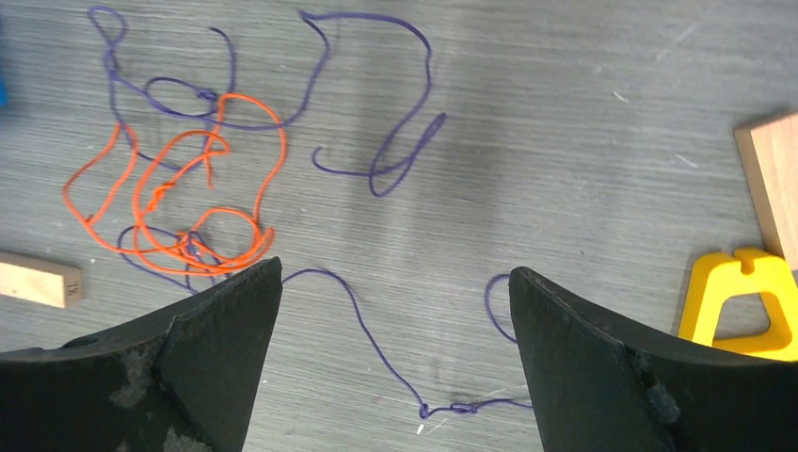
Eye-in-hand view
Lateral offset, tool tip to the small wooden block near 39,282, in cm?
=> Left by 24.1 centimeters.
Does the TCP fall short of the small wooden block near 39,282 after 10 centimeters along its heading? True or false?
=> False.
